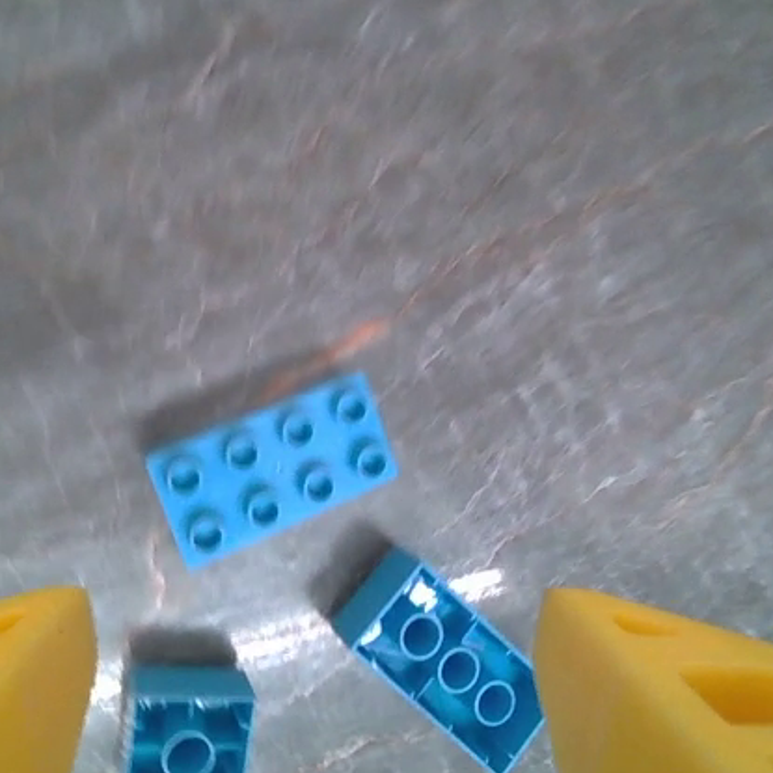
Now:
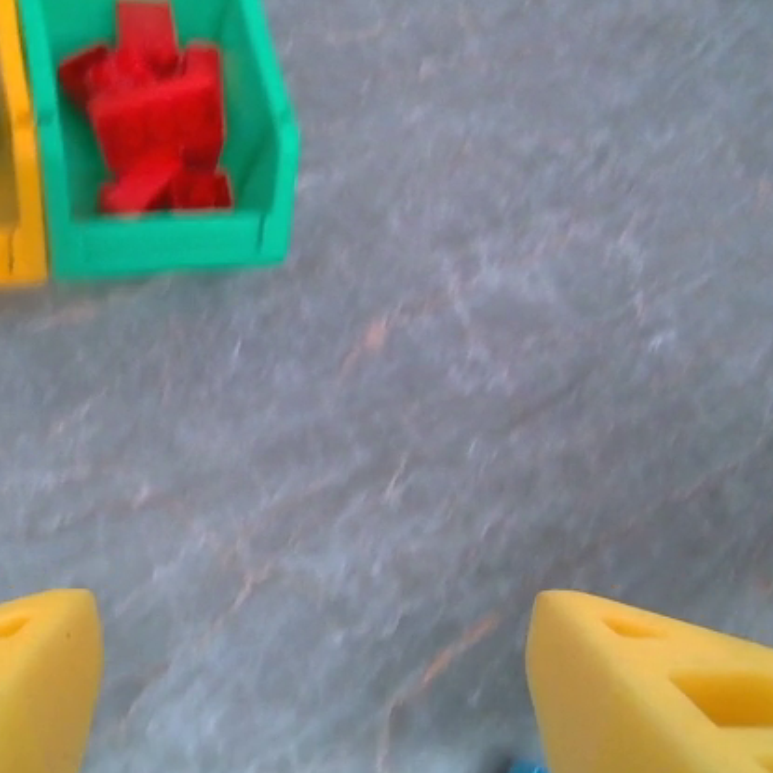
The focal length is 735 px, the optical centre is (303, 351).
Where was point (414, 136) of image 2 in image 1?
out of view
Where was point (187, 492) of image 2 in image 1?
out of view
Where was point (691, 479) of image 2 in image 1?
[760, 114]
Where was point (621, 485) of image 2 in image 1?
[637, 113]
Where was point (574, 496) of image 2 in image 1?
[551, 126]
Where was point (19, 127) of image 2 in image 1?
out of view
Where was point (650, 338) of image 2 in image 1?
out of view
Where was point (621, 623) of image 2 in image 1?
on the gripper
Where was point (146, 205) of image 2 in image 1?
out of view
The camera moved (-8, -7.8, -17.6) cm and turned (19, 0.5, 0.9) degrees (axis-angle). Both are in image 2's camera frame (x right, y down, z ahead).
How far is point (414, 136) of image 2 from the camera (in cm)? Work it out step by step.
Same point in image 1: out of view, so can't triangulate
Estimated depth ≈ 48.4 cm
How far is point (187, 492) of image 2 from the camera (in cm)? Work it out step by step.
Same point in image 1: out of view, so can't triangulate
Estimated depth ≈ 36.8 cm
